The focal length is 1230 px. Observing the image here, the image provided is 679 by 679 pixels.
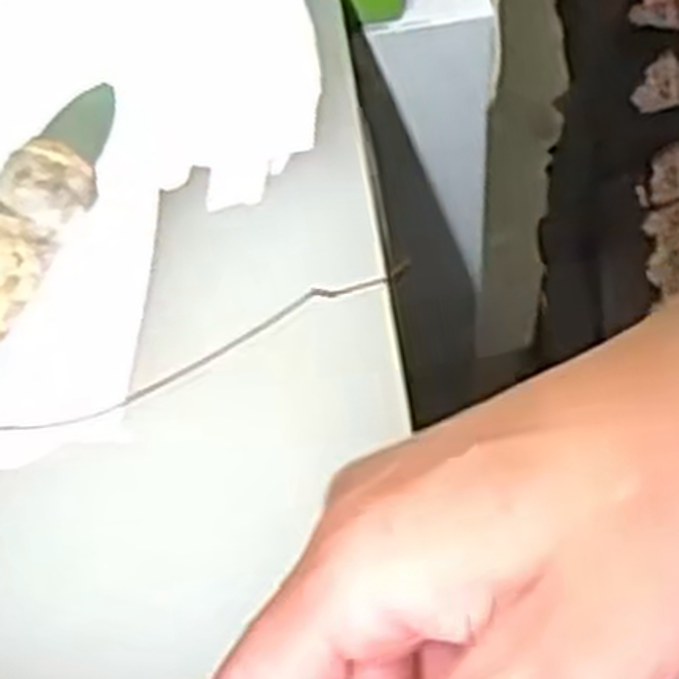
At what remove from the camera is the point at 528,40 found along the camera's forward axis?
4.838 ft

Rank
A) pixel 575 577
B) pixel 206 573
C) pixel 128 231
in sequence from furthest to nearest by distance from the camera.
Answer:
1. pixel 128 231
2. pixel 206 573
3. pixel 575 577

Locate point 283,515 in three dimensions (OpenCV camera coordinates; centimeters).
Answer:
(-1.6, 4.9, 34.3)

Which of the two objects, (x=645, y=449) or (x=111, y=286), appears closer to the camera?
(x=645, y=449)

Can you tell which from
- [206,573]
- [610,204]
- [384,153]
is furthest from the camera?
[610,204]

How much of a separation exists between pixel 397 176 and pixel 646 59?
254mm

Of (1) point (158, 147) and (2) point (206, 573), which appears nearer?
(2) point (206, 573)

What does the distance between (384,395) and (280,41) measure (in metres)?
0.116

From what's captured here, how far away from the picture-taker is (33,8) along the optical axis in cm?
39.9

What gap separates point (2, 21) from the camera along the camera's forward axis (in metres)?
0.400

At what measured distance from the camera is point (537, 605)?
0.721 feet

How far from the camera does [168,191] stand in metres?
0.381

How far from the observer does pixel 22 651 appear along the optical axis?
0.333 metres

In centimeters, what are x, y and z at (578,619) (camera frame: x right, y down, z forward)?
(4.3, 5.0, 21.7)

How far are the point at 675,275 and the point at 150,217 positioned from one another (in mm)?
338

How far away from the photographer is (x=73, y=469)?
34.2 centimetres

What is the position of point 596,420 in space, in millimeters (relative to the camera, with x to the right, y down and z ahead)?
(48, 15, 231)

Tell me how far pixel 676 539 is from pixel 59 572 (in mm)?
184

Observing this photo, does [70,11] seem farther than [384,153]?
No

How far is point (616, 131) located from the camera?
26.33 inches

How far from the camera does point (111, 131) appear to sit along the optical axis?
1.286 feet

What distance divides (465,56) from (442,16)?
0.020m

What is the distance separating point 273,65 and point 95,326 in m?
0.096
